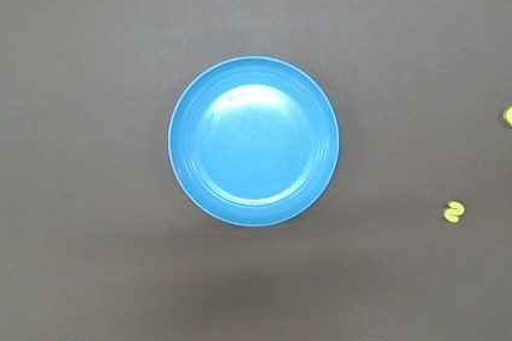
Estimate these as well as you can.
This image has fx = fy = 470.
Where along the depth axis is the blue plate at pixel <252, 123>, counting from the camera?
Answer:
56.0 cm
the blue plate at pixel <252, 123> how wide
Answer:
19.4 cm
